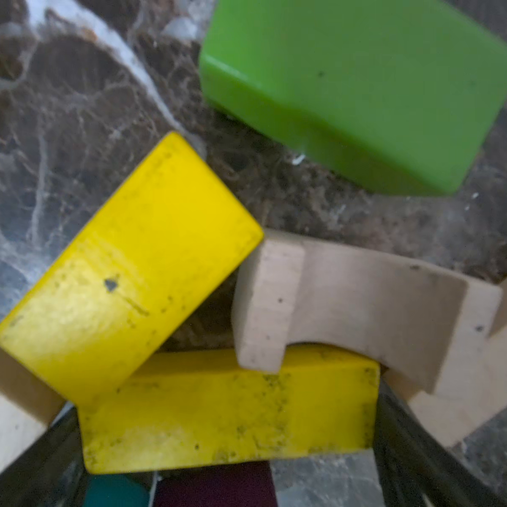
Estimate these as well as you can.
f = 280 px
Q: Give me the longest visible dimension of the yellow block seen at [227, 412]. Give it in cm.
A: 8.6
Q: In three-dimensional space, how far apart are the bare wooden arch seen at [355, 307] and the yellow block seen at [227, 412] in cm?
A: 4.7
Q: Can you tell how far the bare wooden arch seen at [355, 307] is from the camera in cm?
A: 8.5
